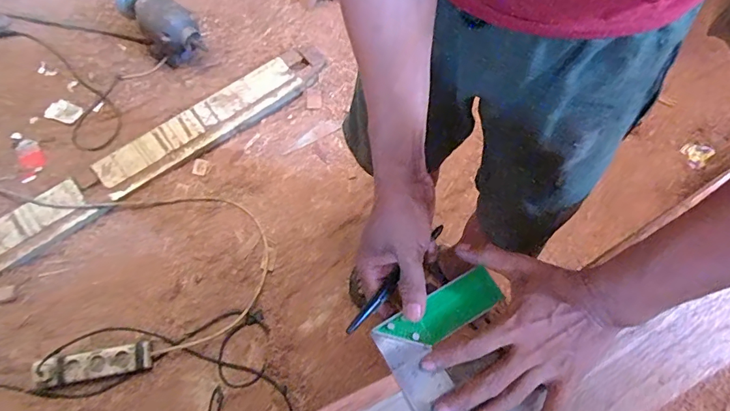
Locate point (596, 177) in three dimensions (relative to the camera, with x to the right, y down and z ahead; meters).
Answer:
(0.307, -0.037, 0.581)

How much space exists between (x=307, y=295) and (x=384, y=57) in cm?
93.8

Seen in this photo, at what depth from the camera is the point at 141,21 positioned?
1447 mm

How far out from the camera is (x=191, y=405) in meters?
1.080

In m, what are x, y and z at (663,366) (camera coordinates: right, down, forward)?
(0.274, 0.148, 0.404)

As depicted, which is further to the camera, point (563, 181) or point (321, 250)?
point (321, 250)

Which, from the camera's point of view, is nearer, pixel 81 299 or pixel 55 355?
pixel 55 355

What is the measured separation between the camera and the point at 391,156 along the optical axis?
37.7 centimetres

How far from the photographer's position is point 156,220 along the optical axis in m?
1.249

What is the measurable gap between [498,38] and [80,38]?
5.330 feet

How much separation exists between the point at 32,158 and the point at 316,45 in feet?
3.179

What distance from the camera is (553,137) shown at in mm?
520

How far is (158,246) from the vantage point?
1.222 meters

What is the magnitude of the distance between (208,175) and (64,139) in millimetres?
525

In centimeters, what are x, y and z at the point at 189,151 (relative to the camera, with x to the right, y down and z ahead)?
(-52.6, -16.3, 131.7)

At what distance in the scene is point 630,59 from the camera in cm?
43.6

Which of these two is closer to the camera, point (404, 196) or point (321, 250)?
point (404, 196)

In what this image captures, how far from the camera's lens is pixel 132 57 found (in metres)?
1.547

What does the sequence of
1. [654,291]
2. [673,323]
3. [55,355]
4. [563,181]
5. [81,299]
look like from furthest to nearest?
1. [81,299]
2. [55,355]
3. [563,181]
4. [673,323]
5. [654,291]

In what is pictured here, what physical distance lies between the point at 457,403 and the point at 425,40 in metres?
0.296

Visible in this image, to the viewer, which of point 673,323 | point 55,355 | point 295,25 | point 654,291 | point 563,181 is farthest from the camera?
point 295,25

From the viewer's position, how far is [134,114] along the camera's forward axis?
143.0 cm

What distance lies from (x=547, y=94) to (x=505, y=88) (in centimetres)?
4.7
